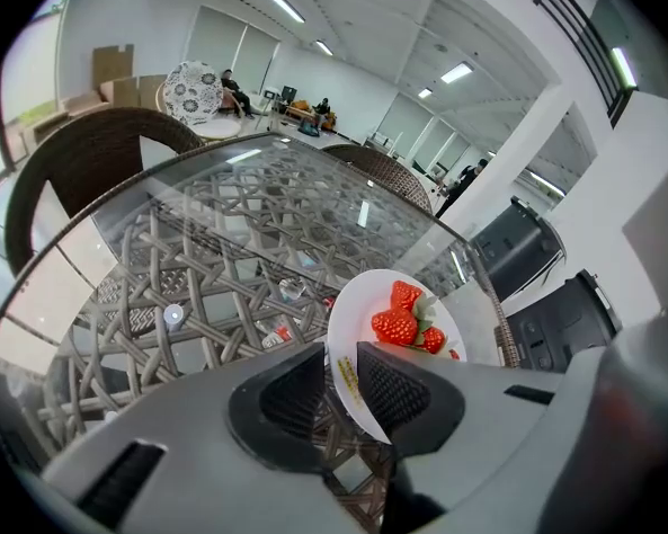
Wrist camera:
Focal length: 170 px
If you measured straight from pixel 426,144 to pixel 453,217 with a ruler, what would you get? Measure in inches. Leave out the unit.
189.4
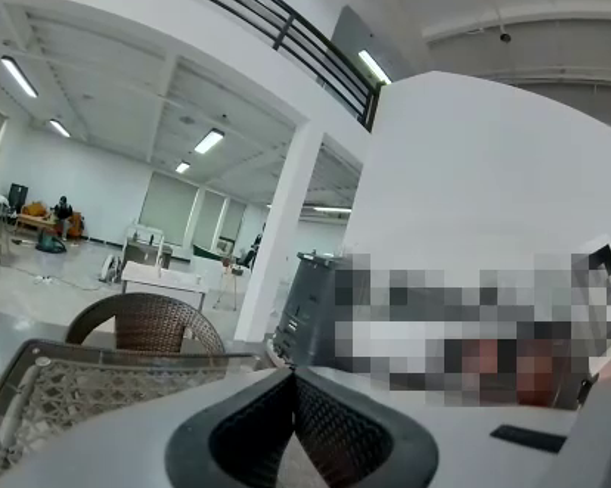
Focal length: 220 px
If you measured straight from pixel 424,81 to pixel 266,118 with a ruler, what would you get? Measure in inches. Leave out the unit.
79.0
